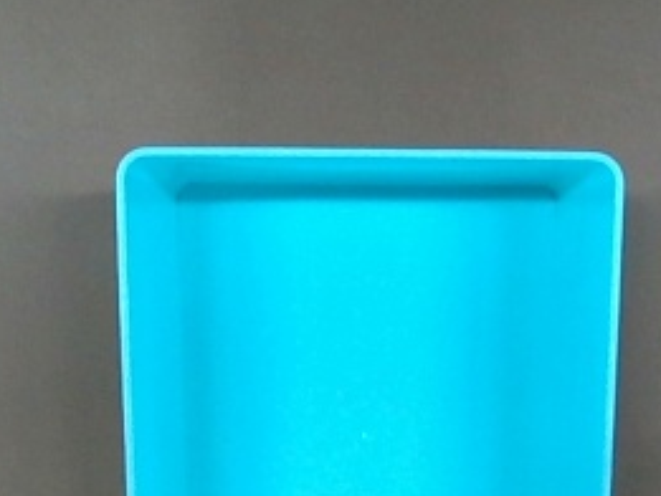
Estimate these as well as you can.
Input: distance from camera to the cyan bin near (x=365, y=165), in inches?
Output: 20
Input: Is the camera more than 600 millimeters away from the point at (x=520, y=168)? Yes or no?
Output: No
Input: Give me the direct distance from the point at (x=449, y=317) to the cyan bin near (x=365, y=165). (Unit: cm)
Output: 12
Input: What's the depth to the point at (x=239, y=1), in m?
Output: 0.57
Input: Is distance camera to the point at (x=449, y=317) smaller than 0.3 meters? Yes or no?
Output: No
